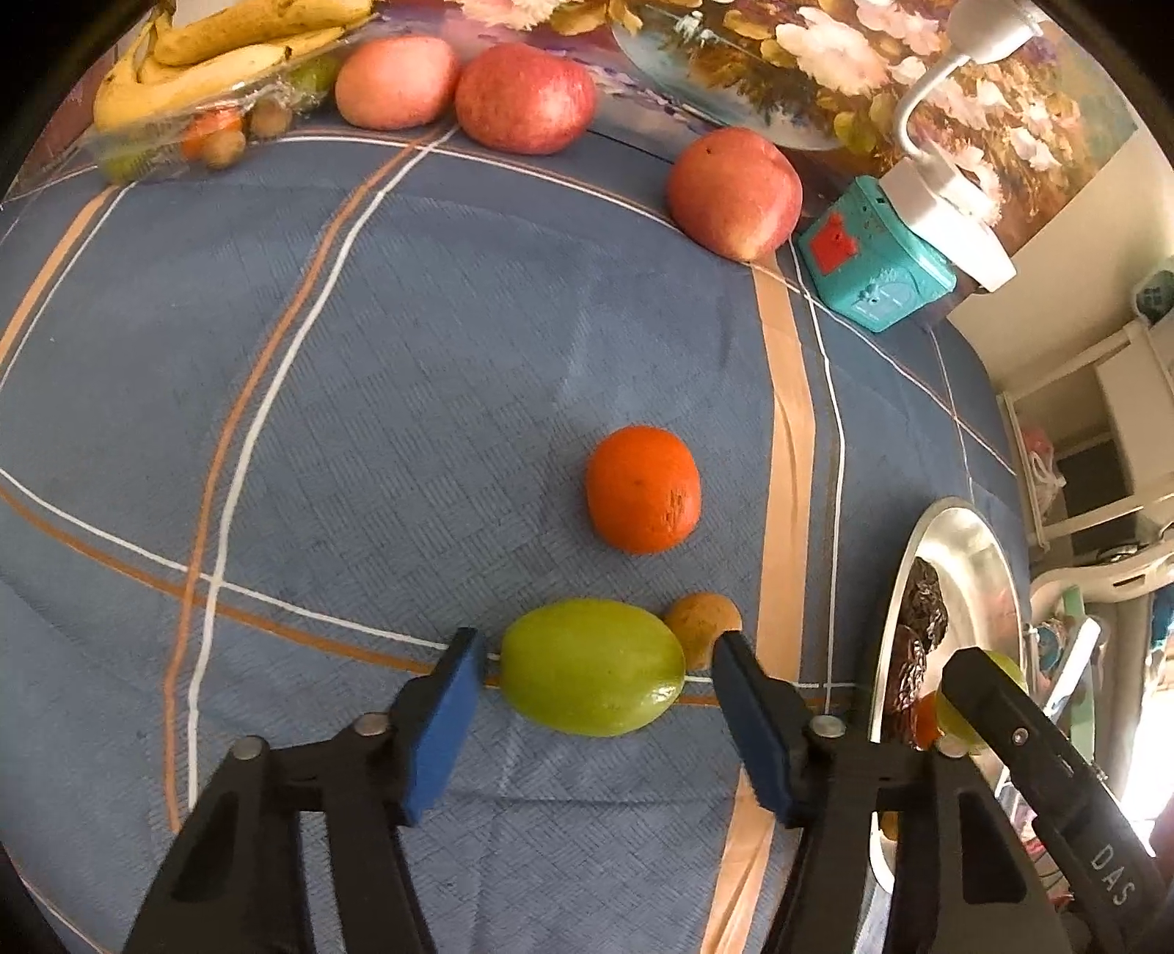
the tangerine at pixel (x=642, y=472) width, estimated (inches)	1.3
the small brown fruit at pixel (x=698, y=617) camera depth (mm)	132
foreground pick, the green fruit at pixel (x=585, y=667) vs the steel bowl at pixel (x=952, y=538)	green fruit
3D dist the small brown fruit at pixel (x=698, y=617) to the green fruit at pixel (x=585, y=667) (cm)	4.4
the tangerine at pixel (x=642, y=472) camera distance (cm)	12.2
